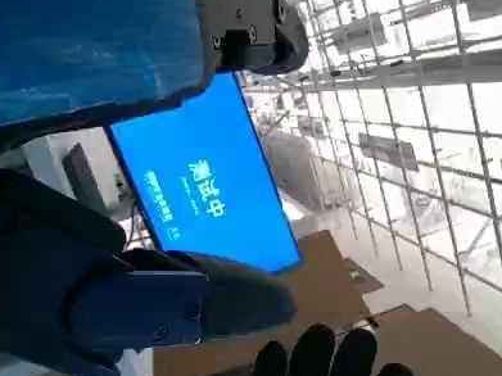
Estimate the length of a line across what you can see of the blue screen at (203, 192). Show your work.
Real size ≈ 32.5 cm
Edges: (146, 218), (266, 165)
Size in the image = √((266 − 146)² + (218 − 165)²) = 131 px
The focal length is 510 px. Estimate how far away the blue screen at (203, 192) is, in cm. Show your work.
Distance from the camera = focal length × real size / size in the image = 510 × 32.5 / 131 = 126.5 cm
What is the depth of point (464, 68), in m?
3.29
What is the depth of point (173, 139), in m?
1.23
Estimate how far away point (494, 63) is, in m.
2.99
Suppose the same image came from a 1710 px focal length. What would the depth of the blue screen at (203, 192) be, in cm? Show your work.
Distance from the camera = focal length × real size / size in the image = 1710 × 32.5 / 131 = 424.2 cm
